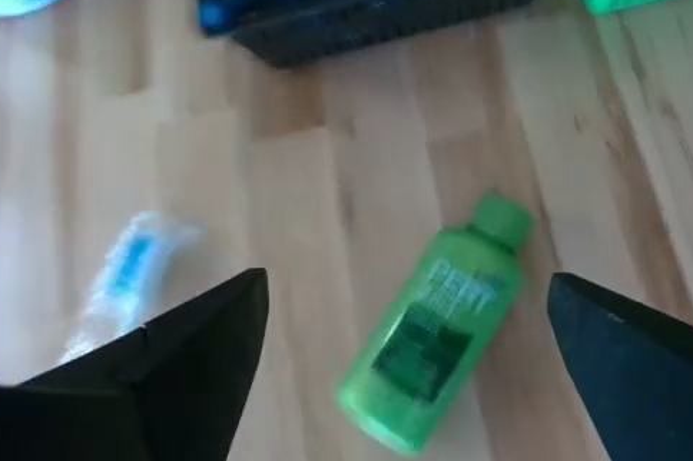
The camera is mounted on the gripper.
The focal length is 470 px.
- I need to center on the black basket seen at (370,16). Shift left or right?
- Left
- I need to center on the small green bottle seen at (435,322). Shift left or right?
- Right
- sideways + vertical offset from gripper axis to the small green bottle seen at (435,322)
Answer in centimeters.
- Right 1.4 centimeters, then down 4.1 centimeters
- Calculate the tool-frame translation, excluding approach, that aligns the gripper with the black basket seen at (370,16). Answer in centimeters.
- Left 1.1 centimeters, then up 7.0 centimeters
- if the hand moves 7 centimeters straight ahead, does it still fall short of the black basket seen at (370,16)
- Yes
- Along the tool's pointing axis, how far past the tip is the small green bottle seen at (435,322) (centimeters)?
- 5.5 centimeters
